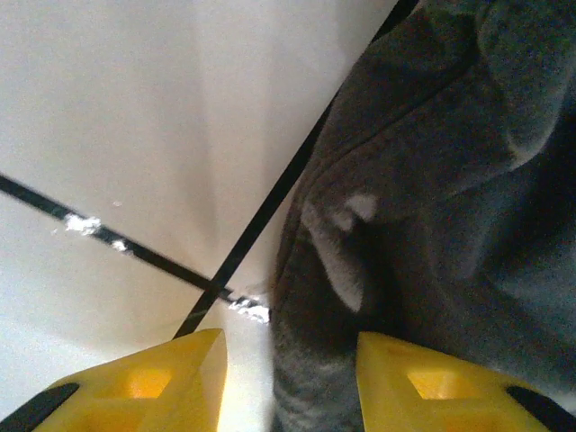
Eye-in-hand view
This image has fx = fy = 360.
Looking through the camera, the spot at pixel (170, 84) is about 0.08 m away.
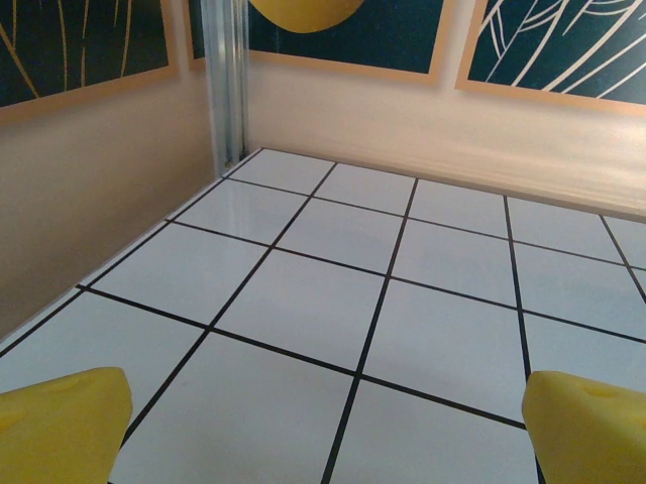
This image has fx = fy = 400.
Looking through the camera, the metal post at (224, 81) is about 0.48 m away.
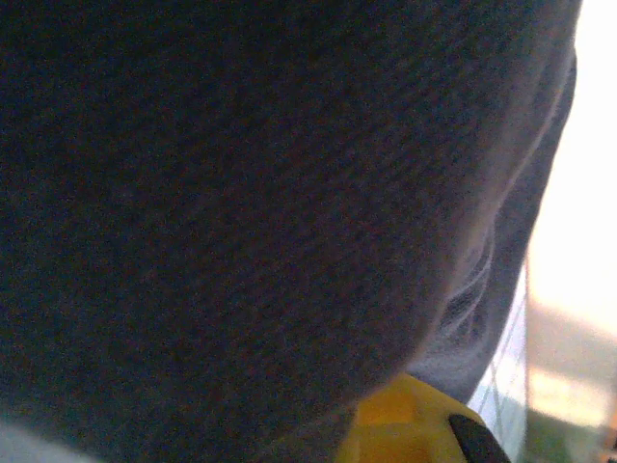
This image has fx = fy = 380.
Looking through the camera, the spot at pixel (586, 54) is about 0.23 m away.
